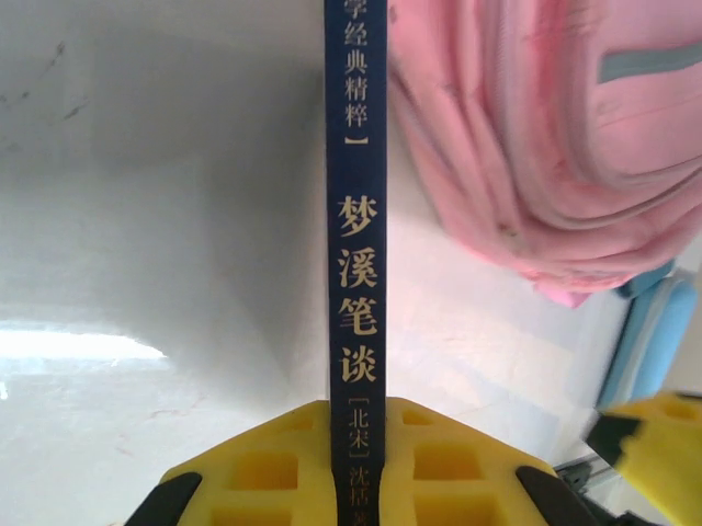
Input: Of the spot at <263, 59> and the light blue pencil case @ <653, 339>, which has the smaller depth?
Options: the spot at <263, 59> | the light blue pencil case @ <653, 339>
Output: the spot at <263, 59>
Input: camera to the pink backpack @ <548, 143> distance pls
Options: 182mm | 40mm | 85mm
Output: 182mm
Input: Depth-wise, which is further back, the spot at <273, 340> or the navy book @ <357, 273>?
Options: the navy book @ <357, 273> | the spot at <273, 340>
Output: the spot at <273, 340>
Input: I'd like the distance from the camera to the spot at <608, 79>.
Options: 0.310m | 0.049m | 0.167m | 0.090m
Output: 0.167m
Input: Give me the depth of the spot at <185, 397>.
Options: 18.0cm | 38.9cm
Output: 18.0cm
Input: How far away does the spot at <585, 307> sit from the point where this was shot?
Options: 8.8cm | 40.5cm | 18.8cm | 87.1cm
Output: 40.5cm
